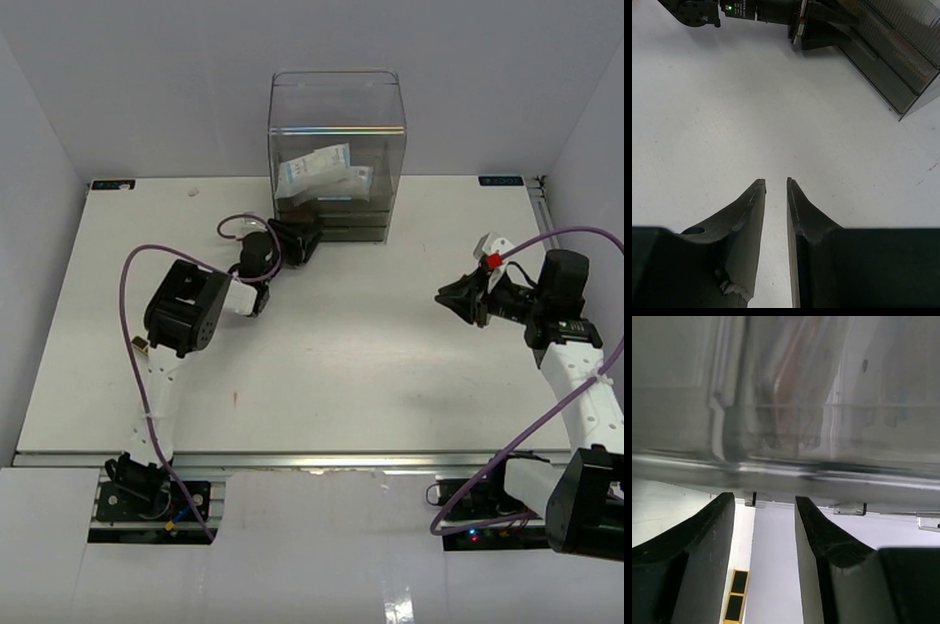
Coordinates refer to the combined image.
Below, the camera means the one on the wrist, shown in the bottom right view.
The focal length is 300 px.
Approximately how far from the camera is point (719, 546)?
4.46 inches

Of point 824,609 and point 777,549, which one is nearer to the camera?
point 824,609

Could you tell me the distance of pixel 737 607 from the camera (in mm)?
405

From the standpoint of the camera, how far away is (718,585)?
0.11 metres

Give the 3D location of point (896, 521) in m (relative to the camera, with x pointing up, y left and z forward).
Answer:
(-0.124, -0.265, 0.729)

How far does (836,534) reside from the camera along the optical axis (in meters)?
0.09

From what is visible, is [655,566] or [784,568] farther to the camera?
[784,568]

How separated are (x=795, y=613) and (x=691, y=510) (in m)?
0.57

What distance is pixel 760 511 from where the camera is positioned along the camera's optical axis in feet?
2.36

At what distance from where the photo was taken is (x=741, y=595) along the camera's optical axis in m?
0.42

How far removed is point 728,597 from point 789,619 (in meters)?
0.34

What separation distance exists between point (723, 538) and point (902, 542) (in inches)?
27.01

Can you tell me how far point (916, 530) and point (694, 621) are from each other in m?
0.73

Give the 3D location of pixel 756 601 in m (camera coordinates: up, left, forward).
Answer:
(-0.305, 0.067, 0.693)

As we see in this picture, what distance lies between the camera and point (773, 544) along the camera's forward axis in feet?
2.34

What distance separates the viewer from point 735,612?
1.313 feet

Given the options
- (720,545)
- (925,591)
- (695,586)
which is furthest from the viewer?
(720,545)
